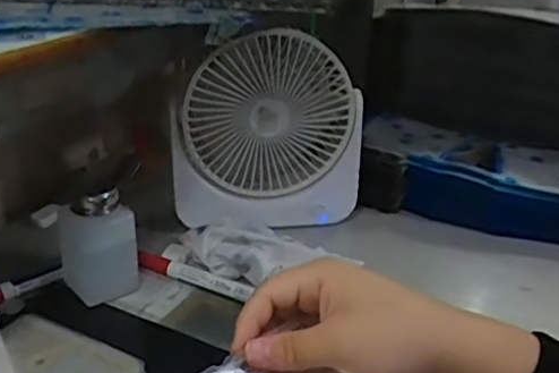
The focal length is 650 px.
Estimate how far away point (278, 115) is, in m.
0.614
